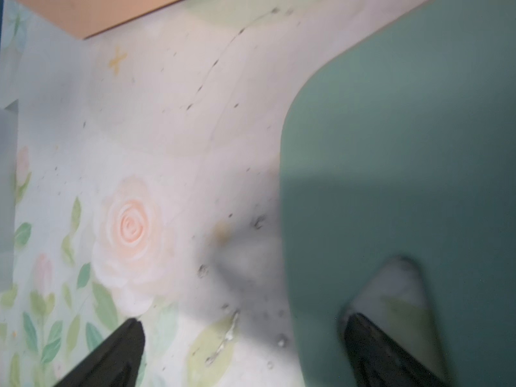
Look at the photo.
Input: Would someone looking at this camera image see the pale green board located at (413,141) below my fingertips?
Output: No.
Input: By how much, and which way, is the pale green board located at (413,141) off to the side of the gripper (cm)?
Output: The left-right offset of the pale green board located at (413,141) with respect to the end effector is 6.9 cm right.
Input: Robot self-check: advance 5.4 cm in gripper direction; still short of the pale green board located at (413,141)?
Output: no
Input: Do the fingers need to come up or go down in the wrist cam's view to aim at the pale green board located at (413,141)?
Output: To point straight at the pale green board located at (413,141), the robot's hand shifts in its camera picture up.
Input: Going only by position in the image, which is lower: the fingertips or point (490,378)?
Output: In the image, point (490,378) appears lower than the fingertips.
